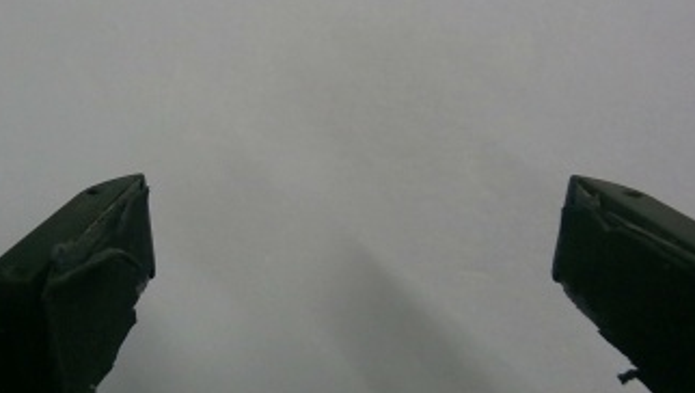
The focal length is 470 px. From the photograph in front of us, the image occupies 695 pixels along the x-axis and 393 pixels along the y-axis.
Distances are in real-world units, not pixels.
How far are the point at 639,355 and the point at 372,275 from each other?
0.08 m

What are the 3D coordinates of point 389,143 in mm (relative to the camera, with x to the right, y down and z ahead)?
(15, -19, 172)

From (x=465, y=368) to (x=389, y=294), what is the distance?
1.18 inches

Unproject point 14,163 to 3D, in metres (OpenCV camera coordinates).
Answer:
(-0.124, -0.012, 0.164)

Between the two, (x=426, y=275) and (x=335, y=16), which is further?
(x=335, y=16)

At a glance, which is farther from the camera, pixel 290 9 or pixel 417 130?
pixel 290 9

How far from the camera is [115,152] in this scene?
6.57 inches

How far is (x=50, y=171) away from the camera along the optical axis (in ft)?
0.53

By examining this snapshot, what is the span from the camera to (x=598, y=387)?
0.470 ft

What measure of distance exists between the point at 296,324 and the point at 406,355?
0.03m

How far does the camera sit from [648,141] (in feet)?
0.58

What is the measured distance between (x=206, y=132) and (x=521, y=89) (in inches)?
4.76

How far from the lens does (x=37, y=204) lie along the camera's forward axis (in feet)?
0.52

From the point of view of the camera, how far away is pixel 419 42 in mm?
191

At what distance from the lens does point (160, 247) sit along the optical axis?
15.4 centimetres

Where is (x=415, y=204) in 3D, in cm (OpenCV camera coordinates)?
(2.3, 0.2, 16.3)

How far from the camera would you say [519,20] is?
0.20 m

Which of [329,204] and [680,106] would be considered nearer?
[329,204]

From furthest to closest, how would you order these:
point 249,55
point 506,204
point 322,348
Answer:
point 249,55, point 506,204, point 322,348

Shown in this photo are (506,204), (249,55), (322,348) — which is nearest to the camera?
(322,348)

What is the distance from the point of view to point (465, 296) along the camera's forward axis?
152mm

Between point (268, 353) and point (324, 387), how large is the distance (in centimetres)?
1.9

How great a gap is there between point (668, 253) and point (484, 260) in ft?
0.28
